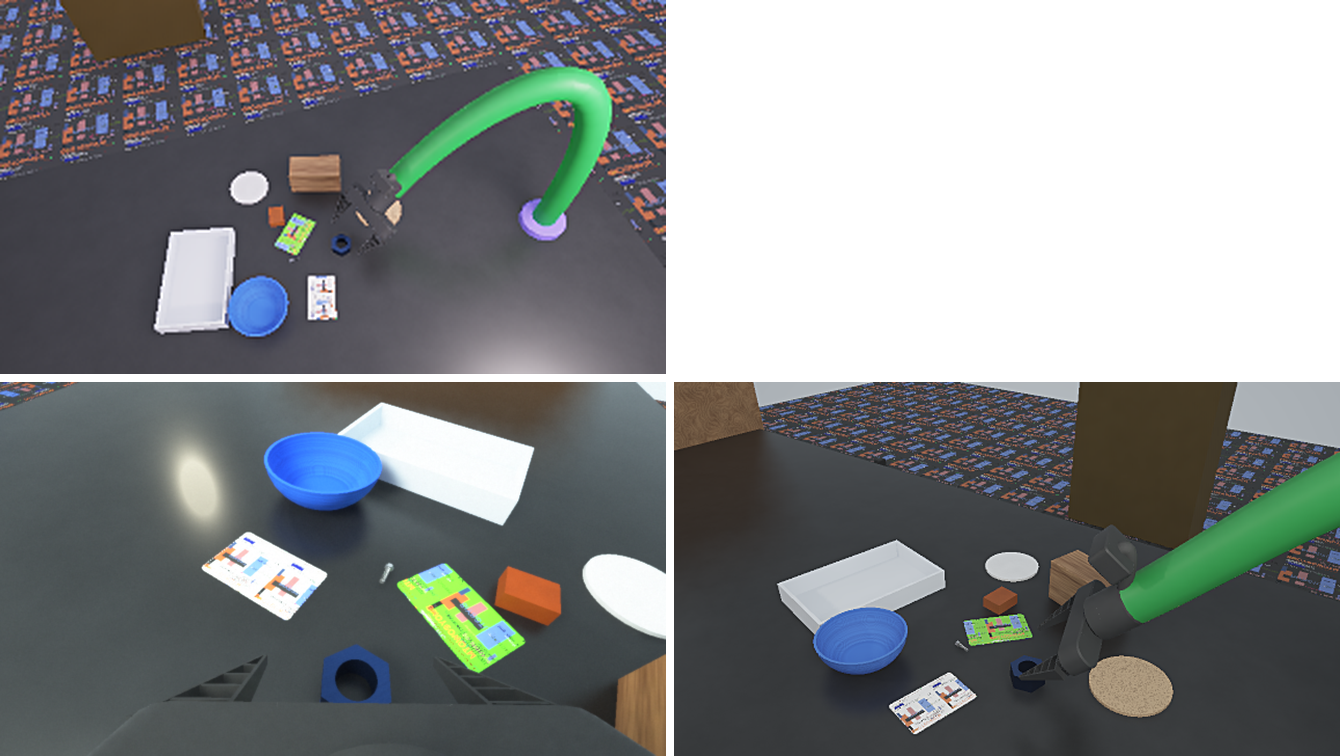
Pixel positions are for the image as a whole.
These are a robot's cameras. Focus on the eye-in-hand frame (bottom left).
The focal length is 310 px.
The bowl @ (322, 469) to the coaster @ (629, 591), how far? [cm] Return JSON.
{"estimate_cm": 30.1}
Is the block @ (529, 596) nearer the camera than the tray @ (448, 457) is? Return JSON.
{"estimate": true}
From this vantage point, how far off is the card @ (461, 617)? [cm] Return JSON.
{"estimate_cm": 23.6}
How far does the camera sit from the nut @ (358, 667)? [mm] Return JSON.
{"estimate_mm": 193}
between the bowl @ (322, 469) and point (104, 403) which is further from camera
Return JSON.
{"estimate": "point (104, 403)"}
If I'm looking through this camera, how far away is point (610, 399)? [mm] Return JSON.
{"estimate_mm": 607}
